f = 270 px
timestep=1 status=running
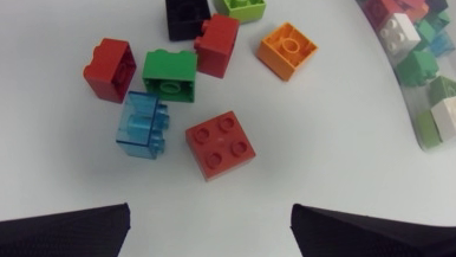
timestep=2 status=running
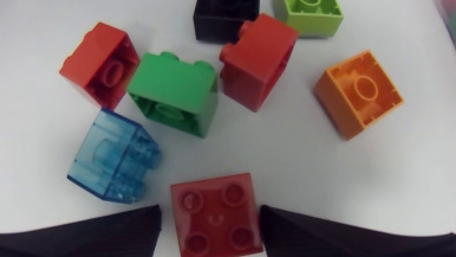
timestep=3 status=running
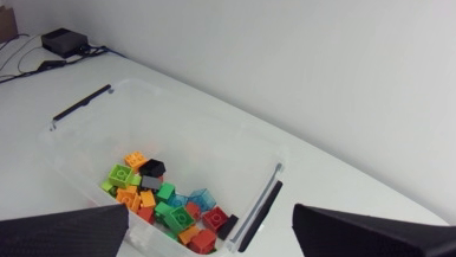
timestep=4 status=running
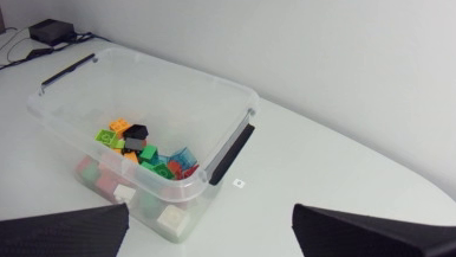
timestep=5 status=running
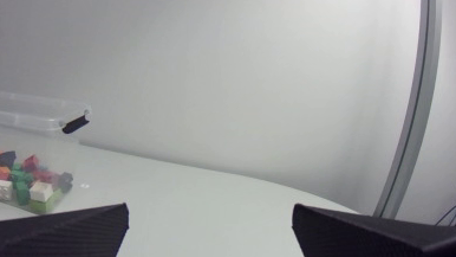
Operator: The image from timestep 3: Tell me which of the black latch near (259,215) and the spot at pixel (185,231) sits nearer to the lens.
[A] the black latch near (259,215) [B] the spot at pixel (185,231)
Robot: [A]
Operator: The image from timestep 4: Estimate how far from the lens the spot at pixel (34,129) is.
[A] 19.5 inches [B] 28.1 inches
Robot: [A]
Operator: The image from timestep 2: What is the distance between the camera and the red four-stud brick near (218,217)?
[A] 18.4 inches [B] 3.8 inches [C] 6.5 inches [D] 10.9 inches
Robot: [B]
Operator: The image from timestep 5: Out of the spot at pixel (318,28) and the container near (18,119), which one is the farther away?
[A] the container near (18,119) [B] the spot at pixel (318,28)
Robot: [B]
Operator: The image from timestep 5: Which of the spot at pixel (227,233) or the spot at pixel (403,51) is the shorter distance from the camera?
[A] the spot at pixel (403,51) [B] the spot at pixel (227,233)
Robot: [B]
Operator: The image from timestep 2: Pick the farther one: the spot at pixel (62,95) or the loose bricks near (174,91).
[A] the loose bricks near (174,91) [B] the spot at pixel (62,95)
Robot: [B]
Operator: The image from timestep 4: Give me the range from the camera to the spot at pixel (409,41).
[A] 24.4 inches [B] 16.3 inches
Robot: [B]
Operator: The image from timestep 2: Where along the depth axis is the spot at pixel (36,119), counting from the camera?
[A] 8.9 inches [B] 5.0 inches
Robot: [B]
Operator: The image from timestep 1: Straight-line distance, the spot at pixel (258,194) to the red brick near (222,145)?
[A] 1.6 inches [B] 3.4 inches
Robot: [A]
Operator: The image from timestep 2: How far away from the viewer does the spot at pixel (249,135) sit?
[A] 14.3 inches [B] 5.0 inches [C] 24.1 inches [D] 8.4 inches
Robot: [B]
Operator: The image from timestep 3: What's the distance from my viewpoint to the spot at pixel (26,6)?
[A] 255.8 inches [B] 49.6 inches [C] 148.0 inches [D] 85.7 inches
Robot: [B]
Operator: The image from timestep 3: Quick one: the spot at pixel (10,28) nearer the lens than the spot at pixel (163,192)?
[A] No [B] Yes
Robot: [A]
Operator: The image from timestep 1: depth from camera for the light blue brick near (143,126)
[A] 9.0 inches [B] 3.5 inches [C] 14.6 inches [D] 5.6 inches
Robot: [D]
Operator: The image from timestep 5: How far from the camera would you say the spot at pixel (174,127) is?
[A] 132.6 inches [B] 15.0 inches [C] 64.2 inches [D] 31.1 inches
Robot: [D]
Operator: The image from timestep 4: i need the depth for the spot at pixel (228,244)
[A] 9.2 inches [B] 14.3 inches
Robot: [B]
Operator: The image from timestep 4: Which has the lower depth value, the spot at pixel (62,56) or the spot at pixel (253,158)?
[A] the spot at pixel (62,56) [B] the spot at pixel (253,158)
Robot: [B]
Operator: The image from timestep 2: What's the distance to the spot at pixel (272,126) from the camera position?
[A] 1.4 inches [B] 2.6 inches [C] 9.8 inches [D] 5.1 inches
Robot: [D]
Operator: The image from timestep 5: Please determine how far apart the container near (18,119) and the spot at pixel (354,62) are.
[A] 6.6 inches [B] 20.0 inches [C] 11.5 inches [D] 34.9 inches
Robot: [D]
